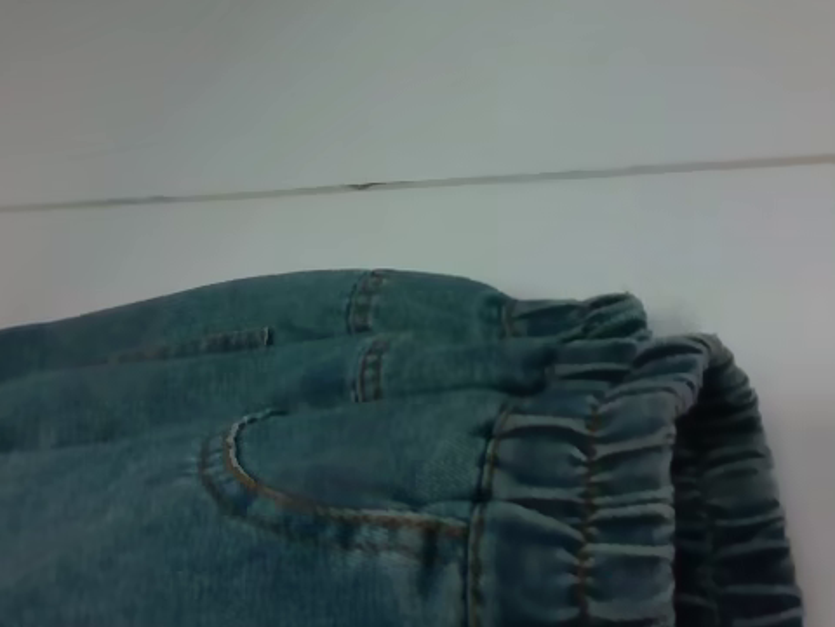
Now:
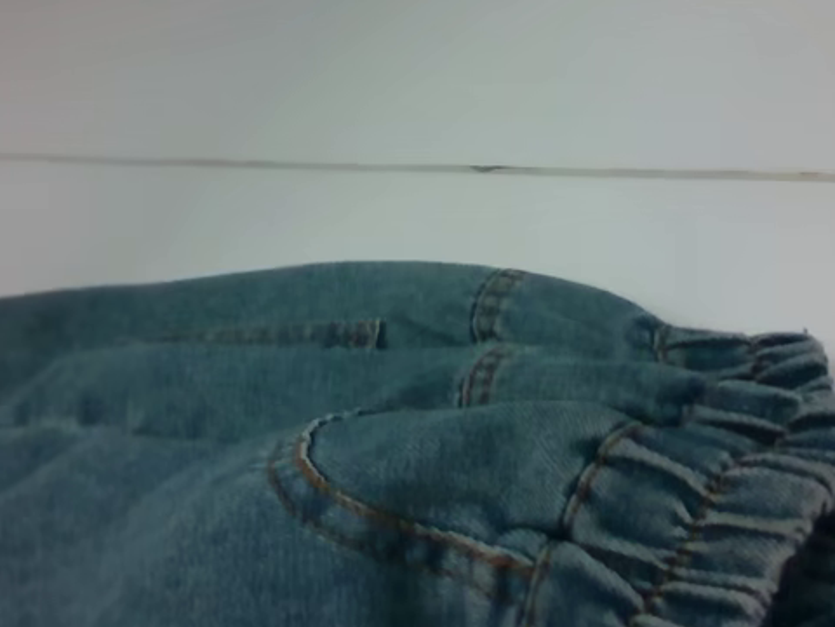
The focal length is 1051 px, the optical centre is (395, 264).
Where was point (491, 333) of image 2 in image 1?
[365, 327]
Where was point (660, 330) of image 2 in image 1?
[506, 305]
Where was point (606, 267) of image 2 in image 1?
[469, 260]
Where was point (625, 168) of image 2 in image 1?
[483, 170]
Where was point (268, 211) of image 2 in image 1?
[167, 245]
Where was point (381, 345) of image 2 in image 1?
[269, 346]
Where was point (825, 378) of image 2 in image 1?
[644, 330]
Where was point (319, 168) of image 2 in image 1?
[211, 200]
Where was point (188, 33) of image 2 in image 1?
[84, 89]
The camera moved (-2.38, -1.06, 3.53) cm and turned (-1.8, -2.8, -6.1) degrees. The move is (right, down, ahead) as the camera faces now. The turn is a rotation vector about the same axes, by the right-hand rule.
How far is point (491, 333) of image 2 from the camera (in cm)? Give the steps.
In image 1: (365, 327)
Lens distortion: small
With the camera's turn undone = (365, 327) rotated by (1.8, 2.8, 6.1) degrees = (412, 293)
Parallax in x = 412 - 491 = -79 px
Pixels from centre = 412 - 395 = 17 px
Depth = (focal length * move right - pixels from centre * move ahead) / parallax = (1051 * (-2.38) - 17 * 3.53) / (-79) = (-2501.38 - 60.01) / (-79) = -2561.39 / (-79) = 32.4 cm
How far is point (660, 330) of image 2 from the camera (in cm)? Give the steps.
In image 1: (506, 305)
Lens distortion: small
With the camera's turn undone = (506, 305) rotated by (1.8, 2.8, 6.1) degrees = (555, 287)
Parallax in x = 555 - 660 = -105 px
Pixels from centre = 555 - 395 = 160 px
Depth = (focal length * move right - pixels from centre * move ahead) / parallax = (1051 * (-2.38) - 160 * 3.53) / (-105) = (-2501.38 - 564.8) / (-105) = -3066.18 / (-105) = 29.2 cm
